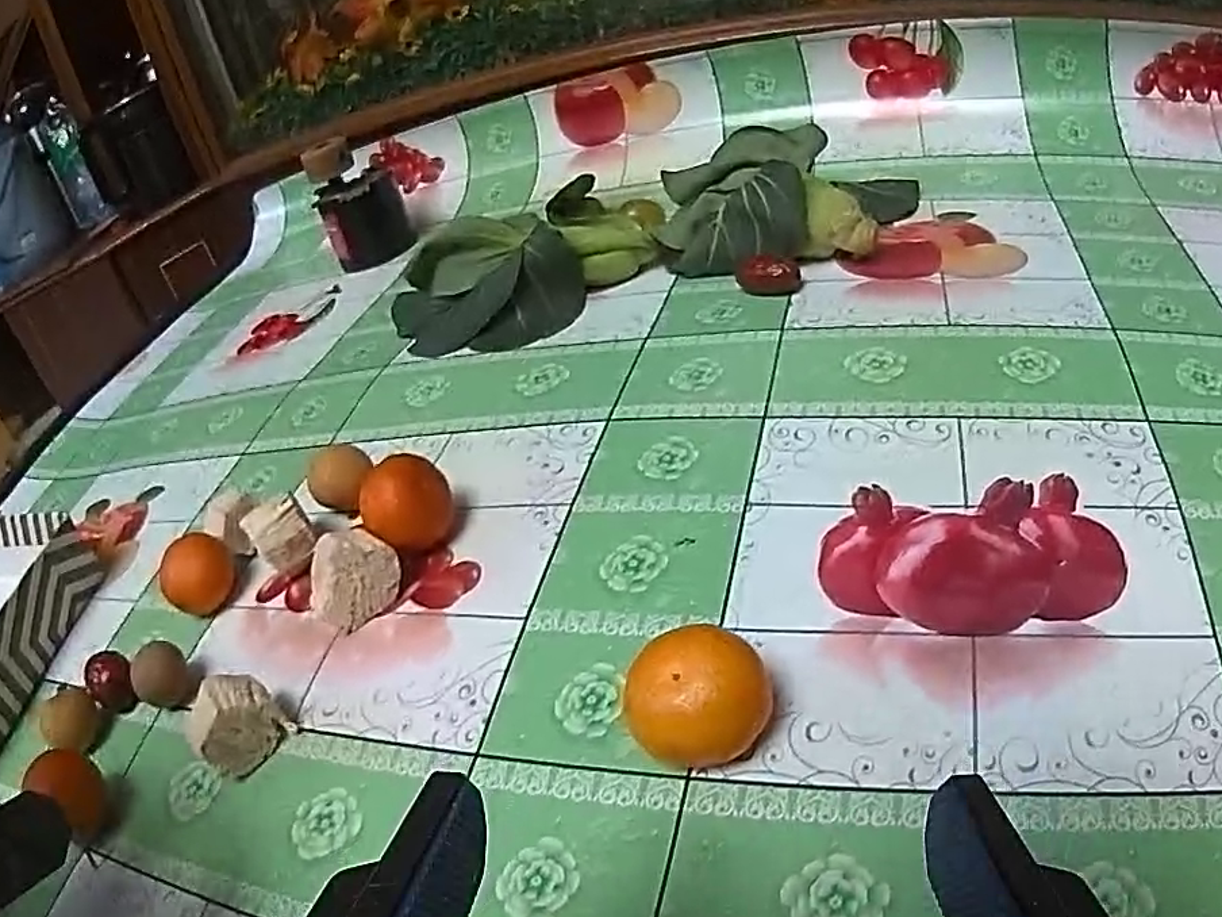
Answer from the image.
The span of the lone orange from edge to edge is 1.4in.
